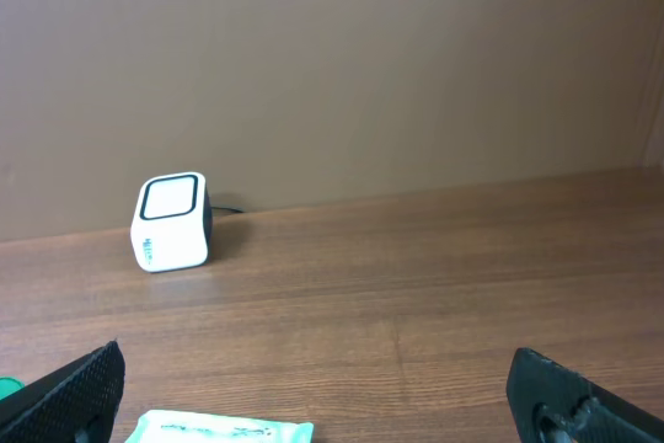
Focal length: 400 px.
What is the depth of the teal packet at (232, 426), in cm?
27.9
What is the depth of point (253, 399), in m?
0.312
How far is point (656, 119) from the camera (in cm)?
59.0
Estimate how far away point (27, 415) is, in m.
0.064
